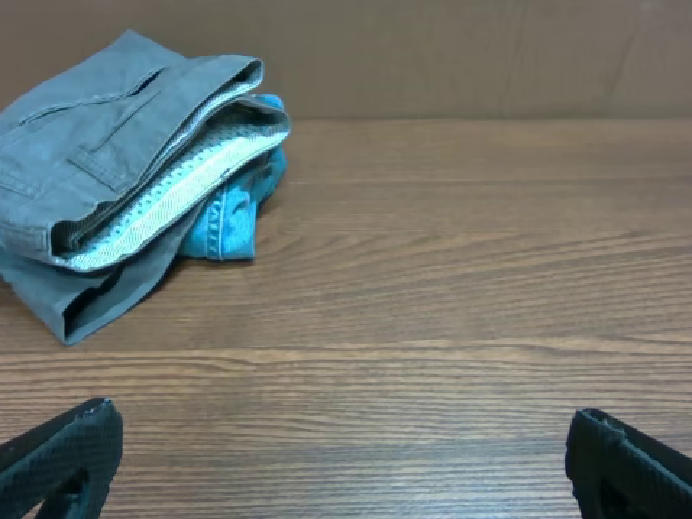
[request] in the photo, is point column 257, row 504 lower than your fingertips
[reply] yes
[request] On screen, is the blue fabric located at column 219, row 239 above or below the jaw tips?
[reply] above
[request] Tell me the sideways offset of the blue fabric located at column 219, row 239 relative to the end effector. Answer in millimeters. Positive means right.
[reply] -99
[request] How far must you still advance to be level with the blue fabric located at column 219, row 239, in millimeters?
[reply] 260
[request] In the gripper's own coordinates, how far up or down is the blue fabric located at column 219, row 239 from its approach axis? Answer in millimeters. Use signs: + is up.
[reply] -72
